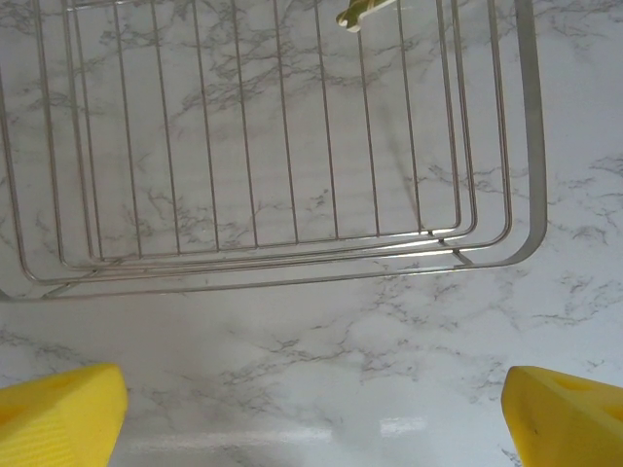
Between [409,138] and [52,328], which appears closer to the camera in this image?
[409,138]

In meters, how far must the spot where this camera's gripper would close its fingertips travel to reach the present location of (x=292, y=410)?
0.244

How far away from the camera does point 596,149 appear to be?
29.2 cm

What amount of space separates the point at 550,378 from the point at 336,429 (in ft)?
0.867

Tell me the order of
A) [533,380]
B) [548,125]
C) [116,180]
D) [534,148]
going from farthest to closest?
[116,180]
[548,125]
[534,148]
[533,380]

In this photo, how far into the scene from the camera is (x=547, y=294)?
29.7 cm

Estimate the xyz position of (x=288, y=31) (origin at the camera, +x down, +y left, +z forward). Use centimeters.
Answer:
(-16.4, 1.8, 30.4)

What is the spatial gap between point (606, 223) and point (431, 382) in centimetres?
18.4

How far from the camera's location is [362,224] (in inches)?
12.00

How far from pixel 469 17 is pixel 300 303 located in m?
0.261

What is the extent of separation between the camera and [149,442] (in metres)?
0.320

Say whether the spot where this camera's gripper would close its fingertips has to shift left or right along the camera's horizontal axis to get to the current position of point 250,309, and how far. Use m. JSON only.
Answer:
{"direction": "left", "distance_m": 0.050}

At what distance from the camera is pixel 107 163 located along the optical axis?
1.039 ft

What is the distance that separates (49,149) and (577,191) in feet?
1.408

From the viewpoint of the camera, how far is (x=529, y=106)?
0.197 meters

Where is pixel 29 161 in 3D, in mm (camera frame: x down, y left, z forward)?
(-64, 238, 321)

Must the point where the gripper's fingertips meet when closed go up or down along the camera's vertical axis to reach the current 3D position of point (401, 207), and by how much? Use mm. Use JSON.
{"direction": "up", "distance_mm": 59}

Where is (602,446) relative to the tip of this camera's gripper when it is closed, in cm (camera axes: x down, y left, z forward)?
(-0.1, -4.8, -3.0)

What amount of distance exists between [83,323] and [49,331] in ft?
0.104

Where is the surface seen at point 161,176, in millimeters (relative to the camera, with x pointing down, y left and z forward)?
(-49, 123, 314)

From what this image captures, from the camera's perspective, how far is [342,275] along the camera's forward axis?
1.008ft

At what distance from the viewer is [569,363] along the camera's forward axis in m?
0.298

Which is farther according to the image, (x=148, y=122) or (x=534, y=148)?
(x=148, y=122)

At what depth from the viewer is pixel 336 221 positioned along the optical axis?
12.03 inches

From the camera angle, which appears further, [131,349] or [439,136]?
[131,349]

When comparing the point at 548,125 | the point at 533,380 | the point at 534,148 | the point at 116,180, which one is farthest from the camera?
the point at 116,180

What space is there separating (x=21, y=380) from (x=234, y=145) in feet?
0.894
